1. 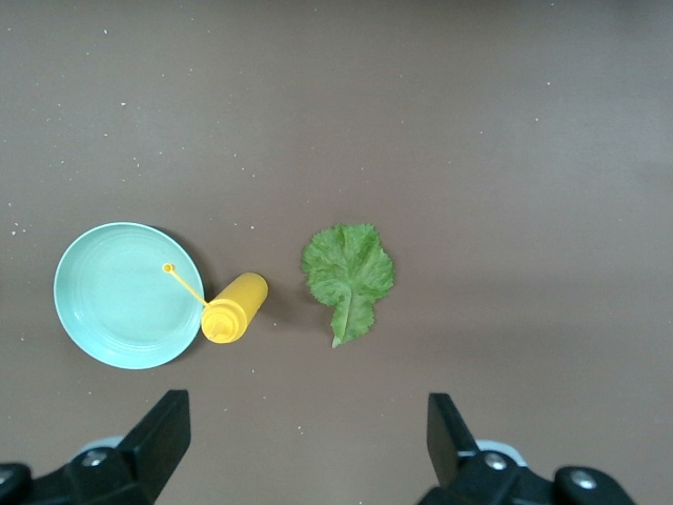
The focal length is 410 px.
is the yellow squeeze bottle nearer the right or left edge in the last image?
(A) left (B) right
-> A
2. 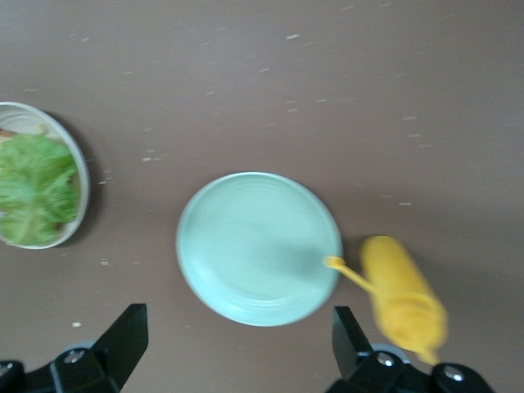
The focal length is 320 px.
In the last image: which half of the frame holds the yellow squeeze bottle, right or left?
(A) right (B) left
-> A
